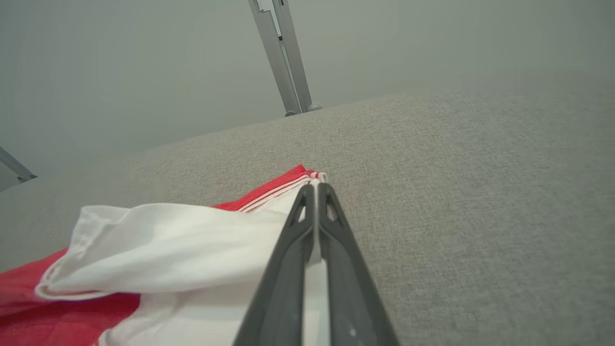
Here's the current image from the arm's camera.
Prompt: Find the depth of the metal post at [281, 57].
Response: Roughly 55 cm.

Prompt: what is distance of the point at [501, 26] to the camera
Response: Roughly 48 cm.

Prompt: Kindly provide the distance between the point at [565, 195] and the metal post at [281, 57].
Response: Roughly 54 cm.

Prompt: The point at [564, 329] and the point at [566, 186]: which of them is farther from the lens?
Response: The point at [566, 186].

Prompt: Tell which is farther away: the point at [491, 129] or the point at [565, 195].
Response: The point at [491, 129].

